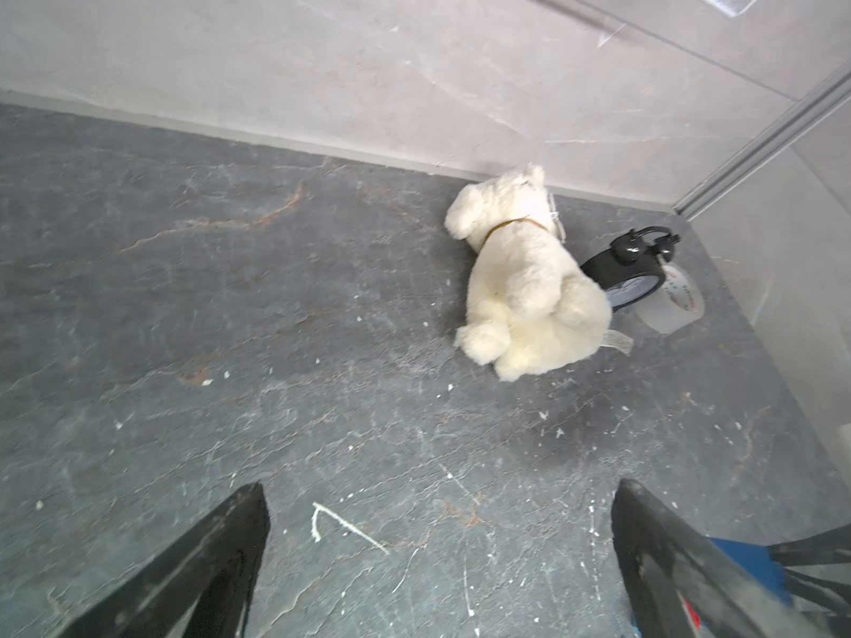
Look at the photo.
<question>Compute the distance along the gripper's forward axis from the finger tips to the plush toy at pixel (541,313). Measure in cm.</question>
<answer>The plush toy: 21.6 centimeters.</answer>
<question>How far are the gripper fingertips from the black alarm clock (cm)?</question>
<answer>About 40.7 centimeters straight-line.</answer>
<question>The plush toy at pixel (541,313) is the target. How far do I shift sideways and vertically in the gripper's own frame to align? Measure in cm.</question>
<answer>It's 9.0 centimeters right and 6.1 centimeters down in the gripper's frame.</answer>
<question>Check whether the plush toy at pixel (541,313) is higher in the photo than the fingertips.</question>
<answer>Yes.</answer>
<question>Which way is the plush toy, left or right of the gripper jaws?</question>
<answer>Right, that's it.</answer>
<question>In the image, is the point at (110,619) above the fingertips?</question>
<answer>No.</answer>
